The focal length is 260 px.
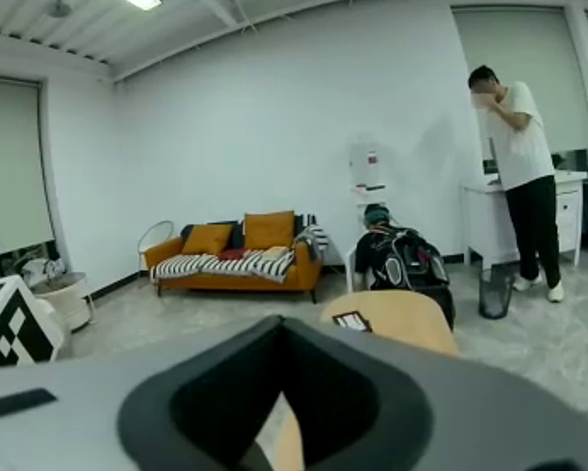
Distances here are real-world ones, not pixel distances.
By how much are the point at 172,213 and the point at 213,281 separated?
3.729 ft

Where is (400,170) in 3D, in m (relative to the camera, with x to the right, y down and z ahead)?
(0.961, -0.564, 2.158)

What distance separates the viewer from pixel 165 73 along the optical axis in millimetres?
2404

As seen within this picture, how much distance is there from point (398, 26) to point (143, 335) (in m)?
3.447

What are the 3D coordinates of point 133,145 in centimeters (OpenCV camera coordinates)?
(-199.1, -106.8, 271.1)

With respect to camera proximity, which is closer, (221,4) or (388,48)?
(221,4)

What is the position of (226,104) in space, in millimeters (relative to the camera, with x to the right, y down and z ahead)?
(-689, -1324, 2343)

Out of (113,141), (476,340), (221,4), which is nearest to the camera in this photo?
(476,340)

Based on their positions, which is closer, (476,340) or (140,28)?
(476,340)

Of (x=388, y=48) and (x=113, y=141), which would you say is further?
(x=113, y=141)

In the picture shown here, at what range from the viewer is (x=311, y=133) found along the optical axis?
2.240m

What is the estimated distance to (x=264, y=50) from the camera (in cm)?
212.3

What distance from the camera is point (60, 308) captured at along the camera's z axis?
170.0 cm

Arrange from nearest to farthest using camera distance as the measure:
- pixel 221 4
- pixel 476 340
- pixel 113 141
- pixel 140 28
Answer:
pixel 476 340, pixel 221 4, pixel 140 28, pixel 113 141

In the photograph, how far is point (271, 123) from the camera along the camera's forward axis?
2296mm

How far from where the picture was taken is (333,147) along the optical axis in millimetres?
2229

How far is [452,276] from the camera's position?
2.033m

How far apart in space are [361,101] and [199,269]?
2.085 metres

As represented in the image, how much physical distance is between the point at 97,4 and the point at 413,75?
2.906m

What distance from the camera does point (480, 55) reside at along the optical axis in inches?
70.67

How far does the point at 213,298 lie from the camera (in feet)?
7.665

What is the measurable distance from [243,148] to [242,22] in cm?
127.9

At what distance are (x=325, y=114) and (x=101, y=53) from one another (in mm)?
2721
